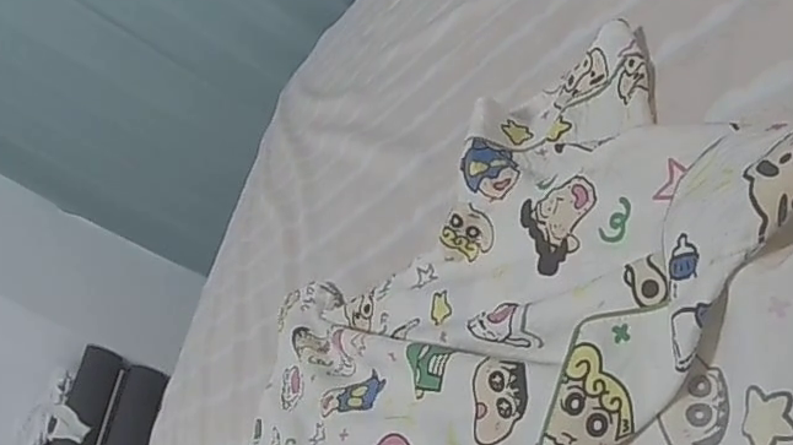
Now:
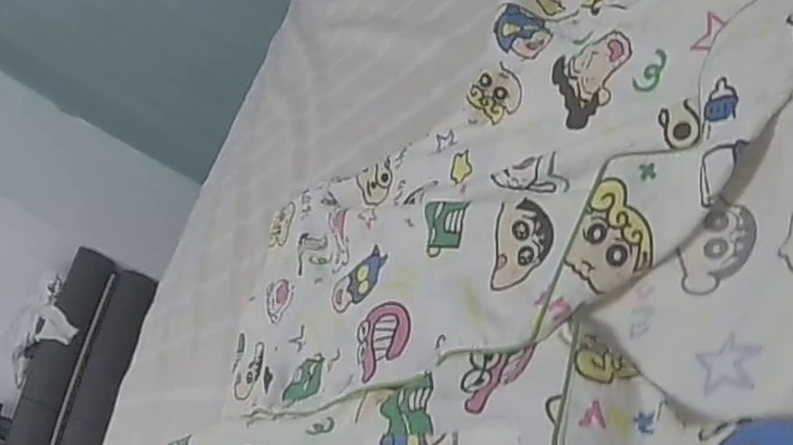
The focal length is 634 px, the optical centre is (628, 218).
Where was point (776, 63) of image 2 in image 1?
[734, 220]
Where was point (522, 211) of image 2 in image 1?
[499, 364]
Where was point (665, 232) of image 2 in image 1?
[644, 398]
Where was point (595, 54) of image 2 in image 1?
[561, 200]
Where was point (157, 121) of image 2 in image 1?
[157, 216]
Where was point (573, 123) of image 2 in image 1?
[545, 268]
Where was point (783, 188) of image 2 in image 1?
[746, 360]
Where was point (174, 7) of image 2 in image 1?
[166, 105]
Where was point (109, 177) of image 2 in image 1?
[112, 274]
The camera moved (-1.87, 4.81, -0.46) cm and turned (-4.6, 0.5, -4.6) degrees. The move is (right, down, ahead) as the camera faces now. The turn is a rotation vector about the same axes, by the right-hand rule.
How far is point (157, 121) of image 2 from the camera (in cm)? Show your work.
Match in image 1: (157, 216)
Lens distortion: too large to triangulate
Depth by eye ≈ 204.6 cm
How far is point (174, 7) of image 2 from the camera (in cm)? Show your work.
Match in image 1: (166, 105)
Lens distortion: too large to triangulate
Depth by eye ≈ 166.1 cm
